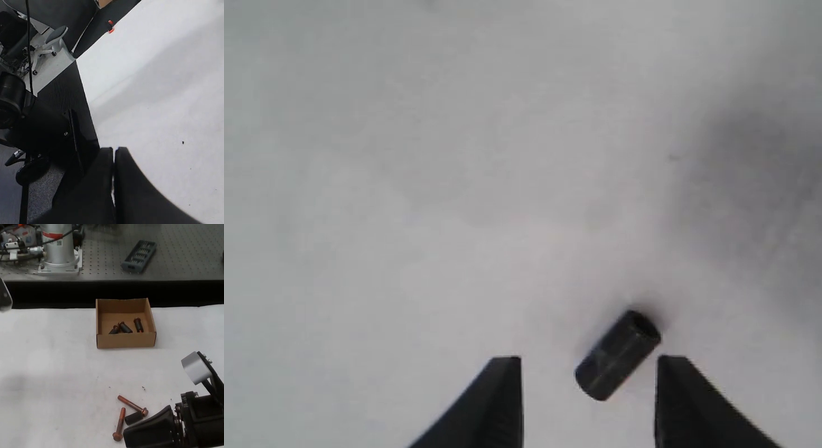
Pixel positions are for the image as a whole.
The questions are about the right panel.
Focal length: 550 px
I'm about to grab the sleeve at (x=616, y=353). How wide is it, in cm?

about 1.8 cm

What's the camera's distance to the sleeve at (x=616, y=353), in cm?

about 21.4 cm

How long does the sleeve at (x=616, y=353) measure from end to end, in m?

about 0.039 m

